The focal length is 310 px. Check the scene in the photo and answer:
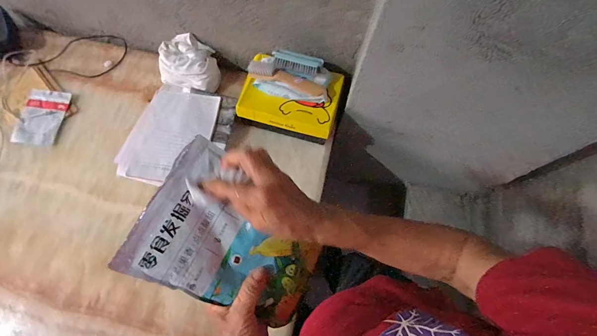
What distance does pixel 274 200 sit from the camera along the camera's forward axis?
12.92 inches

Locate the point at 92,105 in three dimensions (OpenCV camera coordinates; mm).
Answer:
(-594, -181, 906)

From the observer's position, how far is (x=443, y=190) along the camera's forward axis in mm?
1145

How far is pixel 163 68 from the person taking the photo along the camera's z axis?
895 mm

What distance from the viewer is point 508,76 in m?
0.601

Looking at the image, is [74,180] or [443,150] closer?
[74,180]

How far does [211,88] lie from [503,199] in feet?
3.270

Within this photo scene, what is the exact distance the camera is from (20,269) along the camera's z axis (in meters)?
0.738

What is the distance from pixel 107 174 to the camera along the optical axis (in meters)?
0.815

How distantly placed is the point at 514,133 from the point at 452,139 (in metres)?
0.172

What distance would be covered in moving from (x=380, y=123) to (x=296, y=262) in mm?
566

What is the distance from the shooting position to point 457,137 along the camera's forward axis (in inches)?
34.26

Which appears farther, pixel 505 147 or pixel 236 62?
pixel 236 62

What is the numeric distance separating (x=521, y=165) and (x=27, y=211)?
4.277 ft

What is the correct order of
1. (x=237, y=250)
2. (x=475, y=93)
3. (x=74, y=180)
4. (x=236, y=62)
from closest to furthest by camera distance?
(x=237, y=250) → (x=475, y=93) → (x=74, y=180) → (x=236, y=62)

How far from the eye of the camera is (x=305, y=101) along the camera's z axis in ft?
2.701

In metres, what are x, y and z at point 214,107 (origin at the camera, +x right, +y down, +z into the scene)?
(-0.227, -0.165, 0.850)

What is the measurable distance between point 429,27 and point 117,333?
0.908 metres

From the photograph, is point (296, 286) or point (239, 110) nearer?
point (296, 286)

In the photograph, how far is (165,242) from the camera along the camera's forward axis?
344 millimetres

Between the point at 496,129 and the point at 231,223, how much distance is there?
0.694 meters

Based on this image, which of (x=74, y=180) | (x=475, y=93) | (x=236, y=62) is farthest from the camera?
(x=236, y=62)

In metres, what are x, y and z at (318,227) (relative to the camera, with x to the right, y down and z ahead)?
(0.022, 0.065, 0.340)
